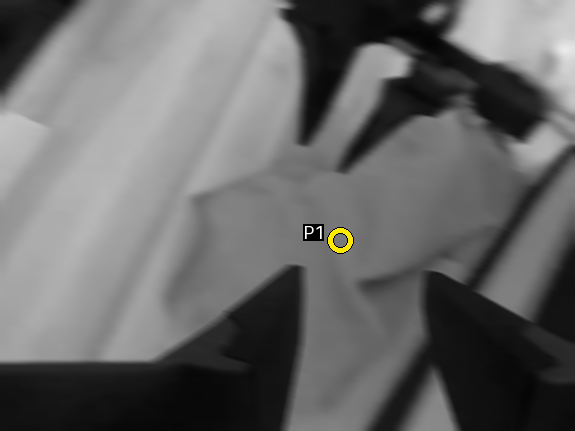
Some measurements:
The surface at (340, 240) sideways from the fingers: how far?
left: 0.1 cm
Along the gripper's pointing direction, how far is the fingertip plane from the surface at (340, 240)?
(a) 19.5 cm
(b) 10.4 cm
(a) 19.5 cm
